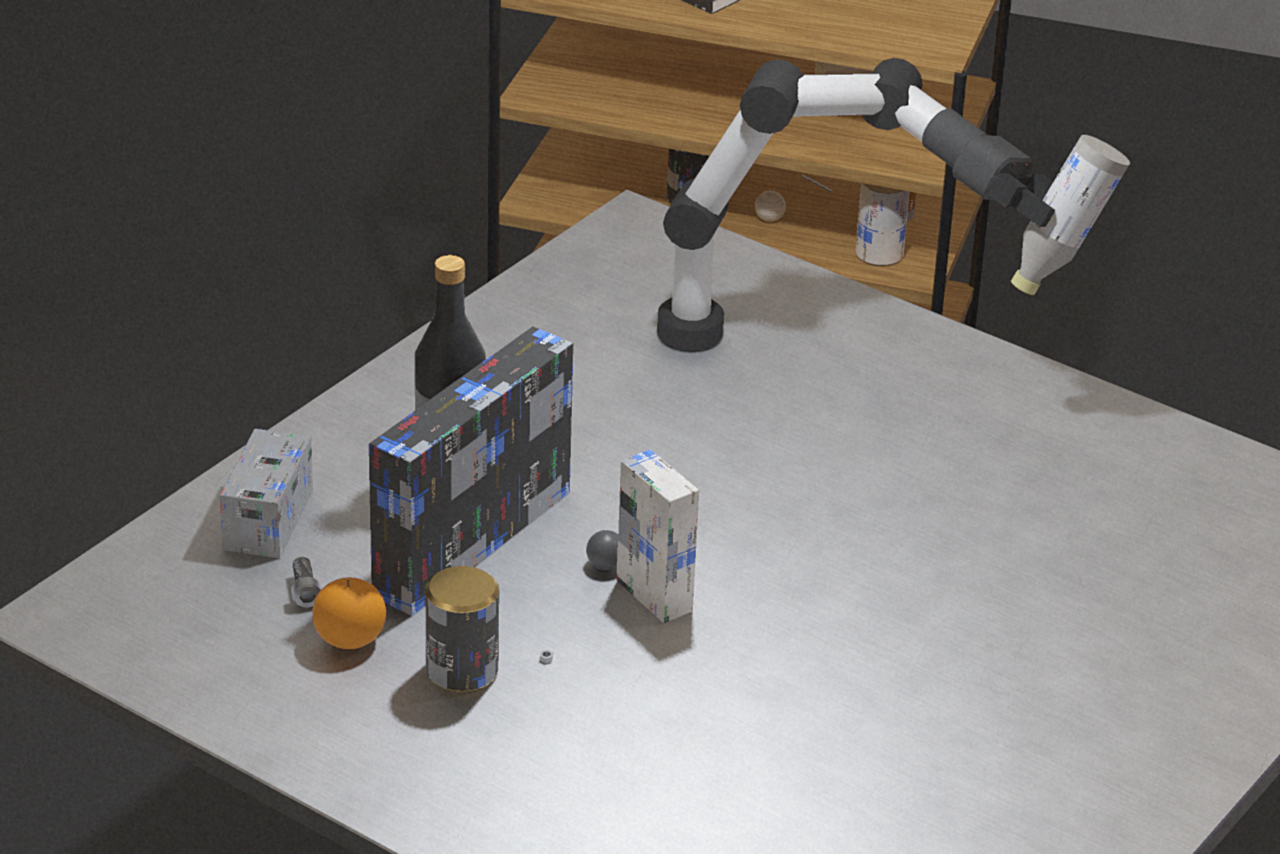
> The can located at column 462, row 628 vs the spot at column 402, row 328: is the first one farther from the camera?
No
> What's the depth of the ball located at column 603, row 549 in this frame? Roughly is fine. Write numbers in words.
Three hundred thirty-six centimetres
> What's the distance to the spot at column 649, row 494 from the camera position? Roughly is fine. Write numbers in words.
Three hundred twenty-six centimetres
> How far does the box located at column 657, row 535 lie from the point of view of this shot? Roughly is fine. Write numbers in words.
Three hundred twenty-seven centimetres
> How far off is the spot at column 641, row 506 from whoever took this picture? Roughly is fine. Write numbers in words.
Three hundred twenty-eight centimetres
> Looking at this photo, what's the depth of the spot at column 266, row 421? Roughly is fine. Write numbers in words.
Four hundred ninety-one centimetres
